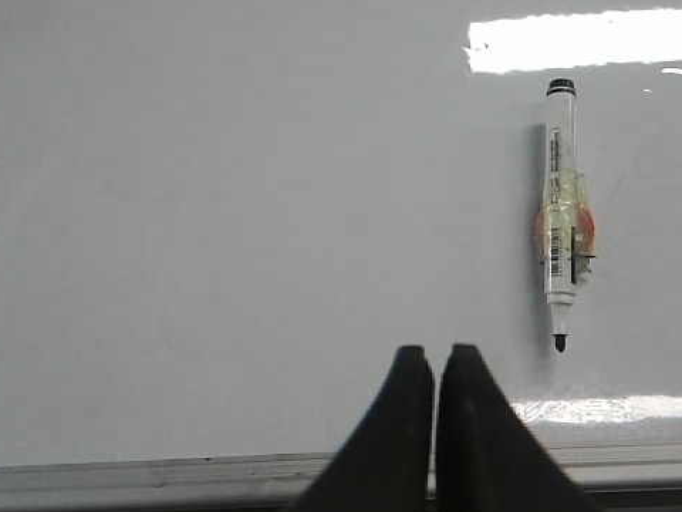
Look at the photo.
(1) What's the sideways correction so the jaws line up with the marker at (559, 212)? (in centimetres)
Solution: Close to 6.2cm to the right.
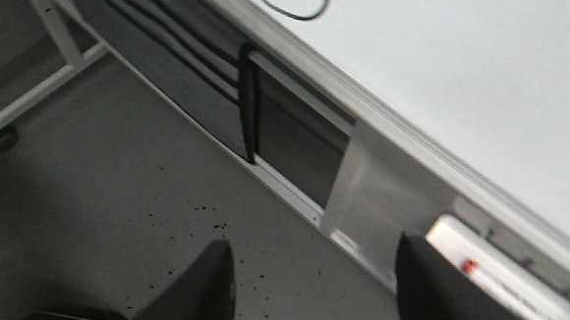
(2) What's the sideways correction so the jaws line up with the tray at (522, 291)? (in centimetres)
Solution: Close to 17.8cm to the right.
